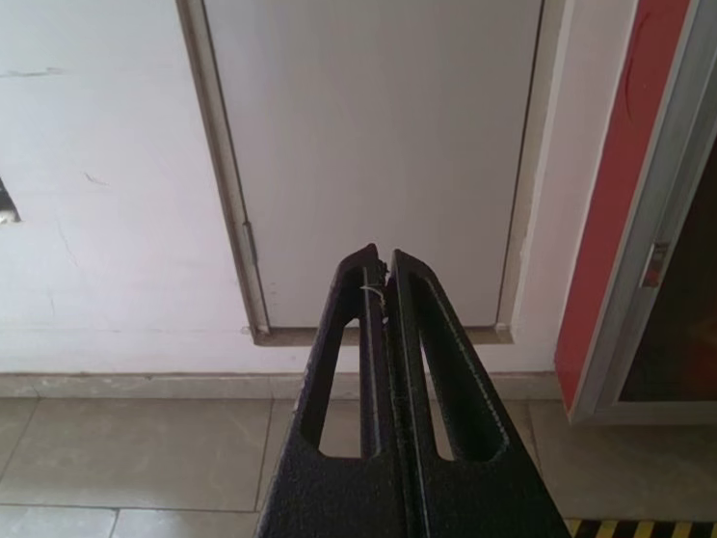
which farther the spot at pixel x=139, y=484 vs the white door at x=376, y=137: the spot at pixel x=139, y=484
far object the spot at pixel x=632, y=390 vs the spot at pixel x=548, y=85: the spot at pixel x=632, y=390
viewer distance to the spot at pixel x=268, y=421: 146 centimeters
